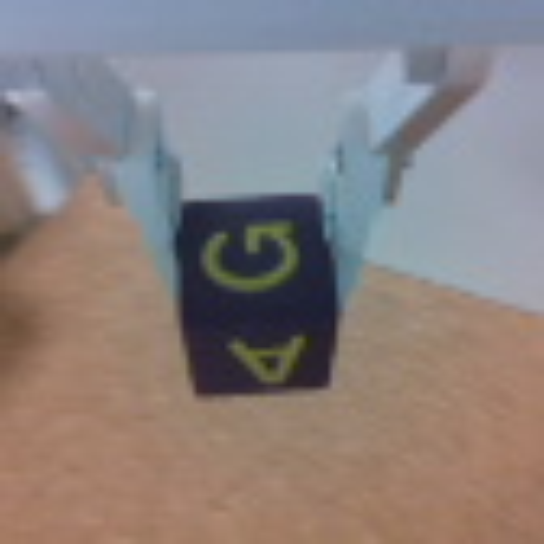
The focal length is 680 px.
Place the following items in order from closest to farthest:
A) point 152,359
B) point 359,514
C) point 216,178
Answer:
point 359,514, point 152,359, point 216,178

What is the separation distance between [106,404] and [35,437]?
49mm

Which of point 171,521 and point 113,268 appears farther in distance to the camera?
point 113,268

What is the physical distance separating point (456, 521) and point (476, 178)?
10.84 inches

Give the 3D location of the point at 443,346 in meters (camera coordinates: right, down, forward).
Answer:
(0.113, 0.050, 0.466)

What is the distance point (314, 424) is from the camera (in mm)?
438

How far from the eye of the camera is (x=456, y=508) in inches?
15.78

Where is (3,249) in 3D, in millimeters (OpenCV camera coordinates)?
(-225, -19, 562)

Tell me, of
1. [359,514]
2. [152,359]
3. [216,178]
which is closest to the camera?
[359,514]

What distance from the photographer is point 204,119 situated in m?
0.648

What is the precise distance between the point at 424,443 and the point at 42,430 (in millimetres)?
248

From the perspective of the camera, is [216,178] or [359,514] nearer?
[359,514]

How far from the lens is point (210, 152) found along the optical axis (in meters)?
0.621

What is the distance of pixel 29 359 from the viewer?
0.488 metres

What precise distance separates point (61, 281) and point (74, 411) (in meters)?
0.117

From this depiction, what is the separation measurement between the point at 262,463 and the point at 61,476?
0.127 meters

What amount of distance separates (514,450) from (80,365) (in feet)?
0.957

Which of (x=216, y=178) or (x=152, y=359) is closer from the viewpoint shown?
(x=152, y=359)

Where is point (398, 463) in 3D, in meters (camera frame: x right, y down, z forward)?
(0.073, 0.117, 0.420)

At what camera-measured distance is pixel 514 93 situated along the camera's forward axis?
599mm

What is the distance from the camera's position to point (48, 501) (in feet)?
1.392

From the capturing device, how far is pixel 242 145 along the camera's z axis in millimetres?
621

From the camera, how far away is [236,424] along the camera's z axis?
442 millimetres
